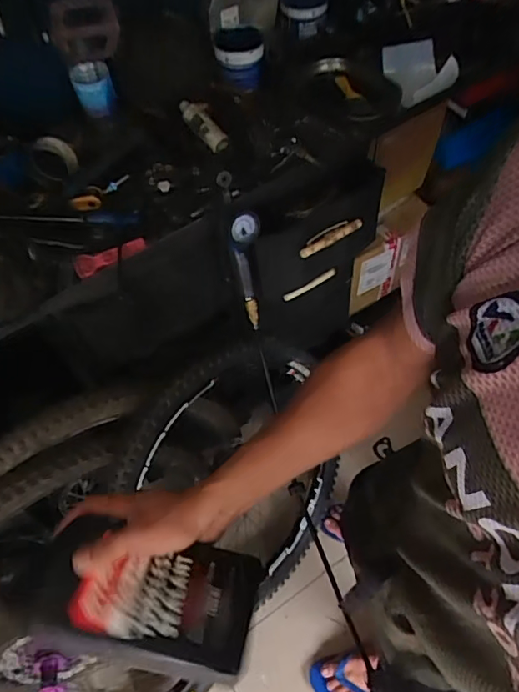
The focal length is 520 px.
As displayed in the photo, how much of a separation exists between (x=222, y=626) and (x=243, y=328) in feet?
2.41

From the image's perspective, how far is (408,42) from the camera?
1018 millimetres

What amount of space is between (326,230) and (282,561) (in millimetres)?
850

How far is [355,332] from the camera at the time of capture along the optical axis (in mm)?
1660

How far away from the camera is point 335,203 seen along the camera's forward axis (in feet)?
3.14

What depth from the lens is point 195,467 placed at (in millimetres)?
1163

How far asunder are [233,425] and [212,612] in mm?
769

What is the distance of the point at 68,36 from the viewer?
772 mm

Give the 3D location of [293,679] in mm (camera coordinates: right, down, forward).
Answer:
(82, 812, 1271)

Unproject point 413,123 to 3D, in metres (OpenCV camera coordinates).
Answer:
(0.320, -0.462, 1.087)

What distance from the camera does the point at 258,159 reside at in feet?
3.04

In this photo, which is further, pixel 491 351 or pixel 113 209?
pixel 113 209

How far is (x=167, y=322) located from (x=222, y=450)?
352 millimetres

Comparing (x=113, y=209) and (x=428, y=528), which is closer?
(x=428, y=528)

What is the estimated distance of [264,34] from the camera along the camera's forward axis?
3.670 ft

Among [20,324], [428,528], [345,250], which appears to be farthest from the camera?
[345,250]

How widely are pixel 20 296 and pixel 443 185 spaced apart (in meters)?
1.11

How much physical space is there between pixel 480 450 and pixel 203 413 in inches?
36.43

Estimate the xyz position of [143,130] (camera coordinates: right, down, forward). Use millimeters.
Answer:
(-225, -419, 1017)

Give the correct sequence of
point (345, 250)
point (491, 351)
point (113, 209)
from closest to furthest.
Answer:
point (491, 351) → point (113, 209) → point (345, 250)

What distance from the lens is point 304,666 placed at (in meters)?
1.28

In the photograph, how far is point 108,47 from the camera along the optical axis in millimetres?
831
